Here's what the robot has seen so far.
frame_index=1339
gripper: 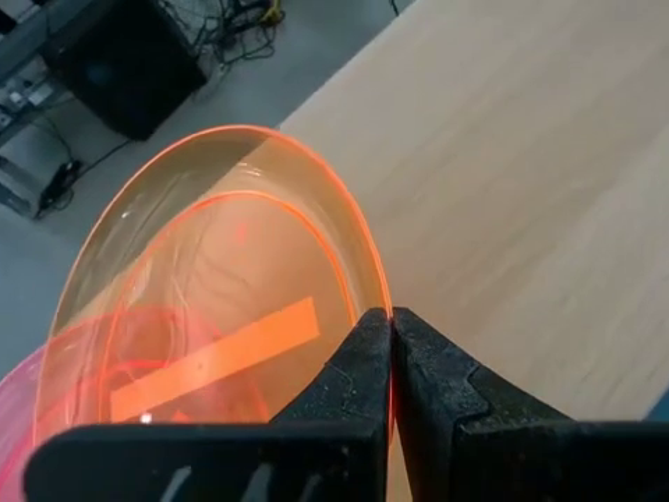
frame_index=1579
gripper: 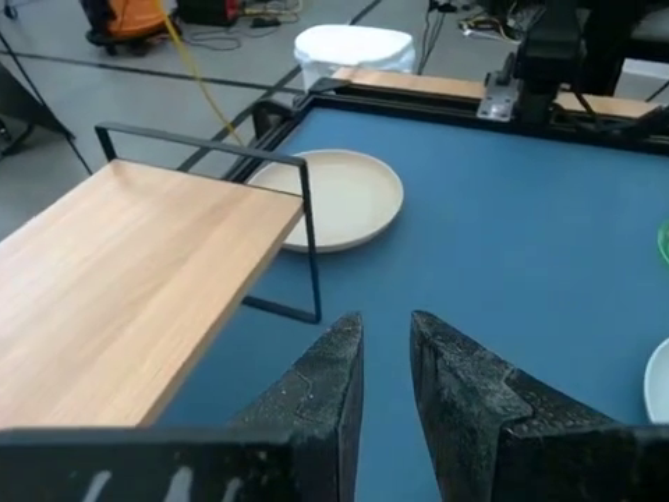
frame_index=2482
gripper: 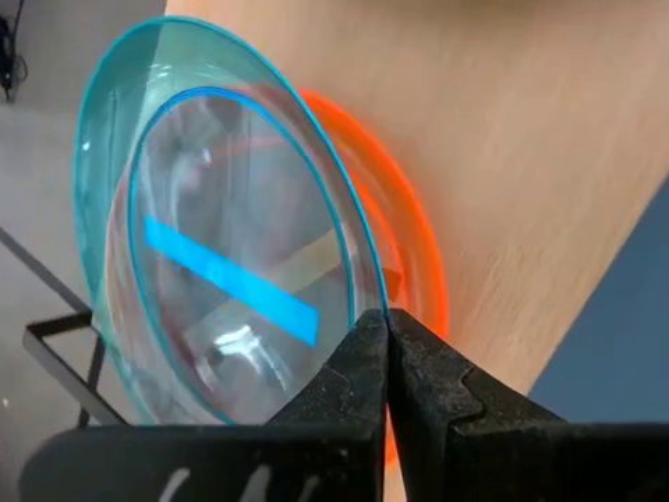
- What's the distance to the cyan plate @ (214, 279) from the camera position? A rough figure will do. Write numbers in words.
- Eighteen centimetres.
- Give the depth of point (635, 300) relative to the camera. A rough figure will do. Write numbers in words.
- Twenty-four centimetres.
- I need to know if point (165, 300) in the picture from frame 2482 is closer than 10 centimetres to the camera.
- Nope.
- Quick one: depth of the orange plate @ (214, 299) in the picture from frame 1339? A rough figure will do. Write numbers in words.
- Sixteen centimetres.
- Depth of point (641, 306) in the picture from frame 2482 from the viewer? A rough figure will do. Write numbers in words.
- Twenty-four centimetres.
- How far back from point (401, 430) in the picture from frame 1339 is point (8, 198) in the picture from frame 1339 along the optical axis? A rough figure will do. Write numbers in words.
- Two hundred twelve centimetres.
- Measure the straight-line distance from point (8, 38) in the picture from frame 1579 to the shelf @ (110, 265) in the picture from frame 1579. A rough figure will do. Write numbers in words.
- Four hundred eighty-four centimetres.
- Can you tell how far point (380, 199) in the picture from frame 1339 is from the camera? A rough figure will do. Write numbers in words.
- Nineteen centimetres.
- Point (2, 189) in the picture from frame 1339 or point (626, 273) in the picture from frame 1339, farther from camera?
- Point (2, 189) in the picture from frame 1339.
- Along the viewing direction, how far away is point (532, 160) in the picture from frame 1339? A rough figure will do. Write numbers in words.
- Seventeen centimetres.
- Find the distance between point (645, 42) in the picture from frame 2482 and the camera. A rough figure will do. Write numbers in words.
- Twelve centimetres.
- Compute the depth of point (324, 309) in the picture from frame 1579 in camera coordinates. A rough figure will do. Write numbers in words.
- Forty-six centimetres.
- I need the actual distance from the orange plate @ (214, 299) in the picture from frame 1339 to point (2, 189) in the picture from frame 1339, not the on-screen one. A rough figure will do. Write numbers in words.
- Two hundred fifty-nine centimetres.
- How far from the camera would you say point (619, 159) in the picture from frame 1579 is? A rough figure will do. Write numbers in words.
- Sixty-three centimetres.
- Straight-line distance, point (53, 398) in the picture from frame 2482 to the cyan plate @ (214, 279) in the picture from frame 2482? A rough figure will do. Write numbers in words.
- Two hundred thirty-seven centimetres.
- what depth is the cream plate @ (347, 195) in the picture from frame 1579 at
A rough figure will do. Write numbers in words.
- Fifty-nine centimetres.
